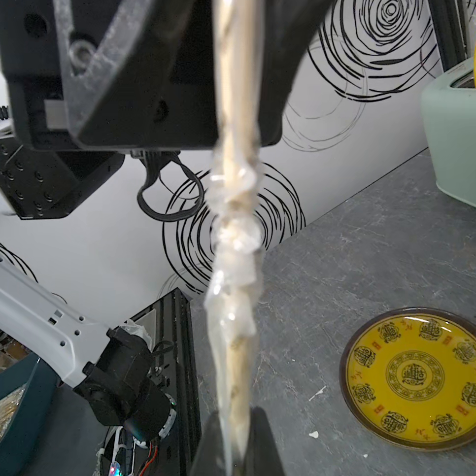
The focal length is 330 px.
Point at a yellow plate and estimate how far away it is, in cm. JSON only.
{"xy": [423, 385], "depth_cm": 33.3}
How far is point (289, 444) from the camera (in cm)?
36.2
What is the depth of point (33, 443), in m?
0.57
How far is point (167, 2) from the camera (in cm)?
6.4
